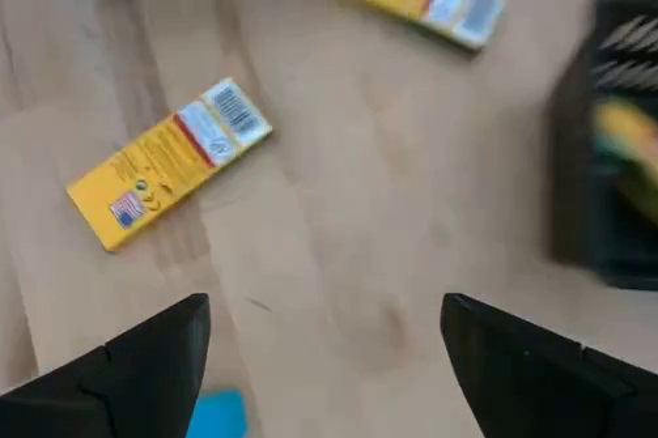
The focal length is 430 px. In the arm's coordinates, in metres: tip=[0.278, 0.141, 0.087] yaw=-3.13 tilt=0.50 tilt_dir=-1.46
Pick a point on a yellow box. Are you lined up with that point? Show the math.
Yellow box: at (130, 190)
Spot straight below the gripper: (321, 303)
Gap right in the image ≈ -0.092 m
Gap up in the image ≈ 0.054 m
Image right, in the arm's axes = (cos(yaw), sin(yaw)) = (cos(-3.13), sin(-3.13)) = (-1.000, -0.012)
Image up, in the arm's axes = (-sin(yaw), cos(yaw)) = (0.012, -1.000)
Move = gap right × image right + gap up × image up = -0.092 × (-1.000, -0.012) + 0.054 × (0.012, -1.000) = (0.093, -0.053) m
New position = tip + move = (0.278, 0.141) + (0.093, -0.053) = (0.371, 0.088) m
Distance to move = √(0.093² + (-0.053)²) = 0.107 m
Lined up (within 0.02 m)? 0.107 ≥ 0.02, so no
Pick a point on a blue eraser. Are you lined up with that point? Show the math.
Blue eraser: at (217, 432)
Spot straight below the gripper: (321, 303)
Gap right in the image ≈ -0.047 m
Gap up in the image ≈ -0.056 m
Image right, in the arm's axes = (cos(yaw), sin(yaw)) = (cos(-3.13), sin(-3.13)) = (-1.000, -0.012)
Image up, in the arm's axes = (-sin(yaw), cos(yaw)) = (0.012, -1.000)
Move = gap right × image right + gap up × image up = -0.047 × (-1.000, -0.012) + (-0.056) × (0.012, -1.000) = (0.046, 0.057) m
New position = tip + move = (0.278, 0.141) + (0.046, 0.057) = (0.324, 0.198) m
Distance to move = √(0.046² + 0.057²) = 0.073 m
Lined up (within 0.02 m)? 0.073 ≥ 0.02, so no
